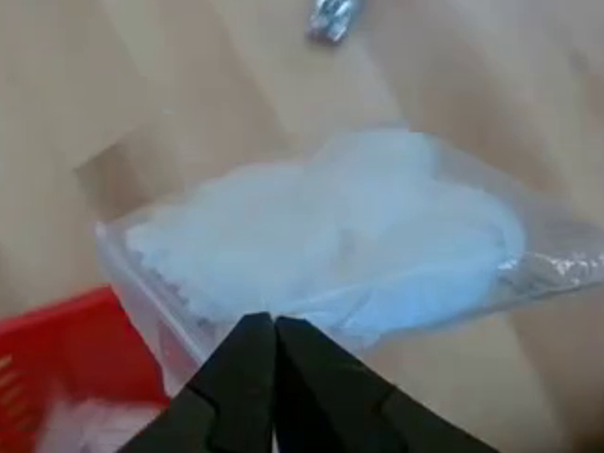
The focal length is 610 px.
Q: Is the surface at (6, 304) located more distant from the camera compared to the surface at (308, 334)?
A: yes
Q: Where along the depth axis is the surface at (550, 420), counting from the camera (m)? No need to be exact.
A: 0.26
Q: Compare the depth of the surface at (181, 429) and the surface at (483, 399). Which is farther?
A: surface at (483, 399)
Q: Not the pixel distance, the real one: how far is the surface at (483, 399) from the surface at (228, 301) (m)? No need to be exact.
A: 0.16
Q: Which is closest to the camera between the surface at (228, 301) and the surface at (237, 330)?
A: surface at (237, 330)
